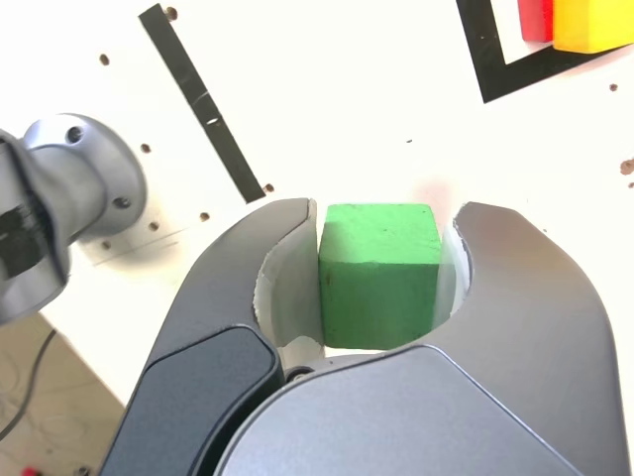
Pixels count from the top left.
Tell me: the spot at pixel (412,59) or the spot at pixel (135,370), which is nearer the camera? The spot at pixel (412,59)
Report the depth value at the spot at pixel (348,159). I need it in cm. 28.6 centimeters
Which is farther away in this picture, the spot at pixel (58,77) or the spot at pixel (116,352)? The spot at pixel (116,352)
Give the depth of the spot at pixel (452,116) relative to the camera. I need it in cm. 26.1 centimeters
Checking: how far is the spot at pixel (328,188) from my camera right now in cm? 29.9 centimeters
